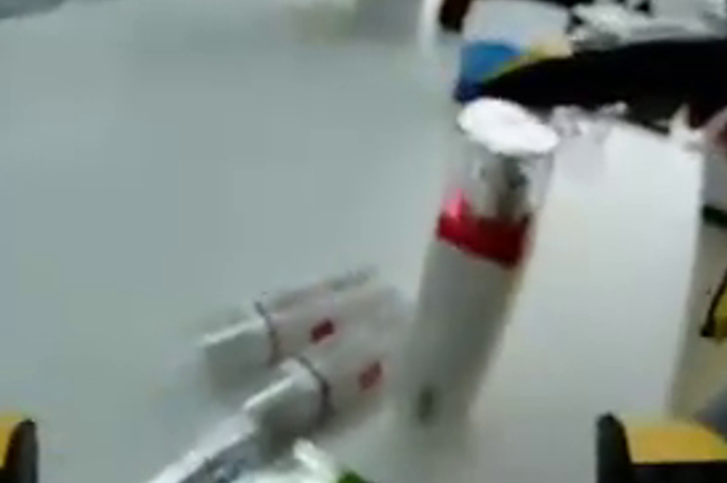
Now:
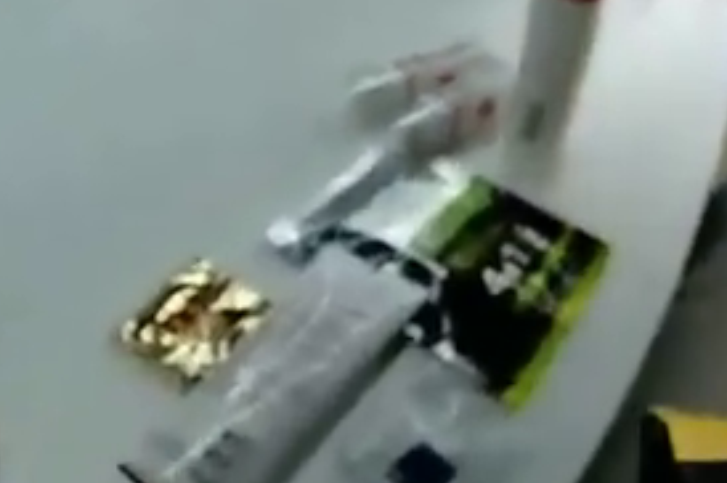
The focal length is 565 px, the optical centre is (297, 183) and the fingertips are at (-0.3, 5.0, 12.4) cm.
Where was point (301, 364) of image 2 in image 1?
out of view
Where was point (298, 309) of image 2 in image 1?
out of view
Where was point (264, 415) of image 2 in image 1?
out of view
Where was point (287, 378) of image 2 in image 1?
out of view
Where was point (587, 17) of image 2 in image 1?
[506, 275]
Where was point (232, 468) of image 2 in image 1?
out of view
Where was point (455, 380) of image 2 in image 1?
out of view
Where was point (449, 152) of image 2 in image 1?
[319, 431]
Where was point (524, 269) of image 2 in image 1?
out of view
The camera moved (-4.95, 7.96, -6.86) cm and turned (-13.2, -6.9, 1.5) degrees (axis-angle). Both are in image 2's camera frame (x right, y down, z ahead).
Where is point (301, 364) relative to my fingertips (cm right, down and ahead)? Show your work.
Match in image 1: out of view, so can't triangulate
Depth by eye: about 22.6 cm
Right of the camera: about 0.1 cm
Down from the camera: about 7.5 cm
Offset = (right, down, depth) - fingertips = (0.1, 7.5, 22.6) - (-0.3, 5.0, 12.4) = (0.4, 2.5, 10.2) cm
Between the fingers? no
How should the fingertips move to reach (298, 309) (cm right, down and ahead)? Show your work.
Match in image 1: out of view, so can't triangulate
Depth by eye: about 25.4 cm
Right of the camera = (x - centre x) * depth / focal length = (298 - 297) * 25.4 / 565 = 0.0 cm
Down from the camera = (y - centre y) * depth / focal length = (309 - 183) * 25.4 / 565 = 5.7 cm
Offset = (right, down, depth) - fingertips = (0.0, 5.7, 25.4) - (-0.3, 5.0, 12.4) = (0.3, 0.7, 13.0) cm
Between the fingers? no
